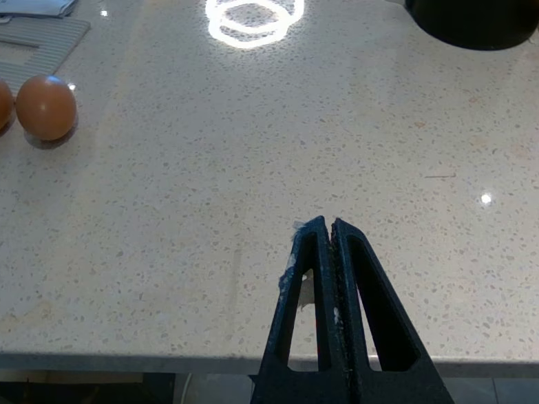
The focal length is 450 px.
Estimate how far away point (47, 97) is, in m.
0.361
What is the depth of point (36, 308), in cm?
30.0
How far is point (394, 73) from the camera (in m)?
0.430
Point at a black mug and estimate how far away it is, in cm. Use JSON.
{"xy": [481, 25], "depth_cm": 42.9}
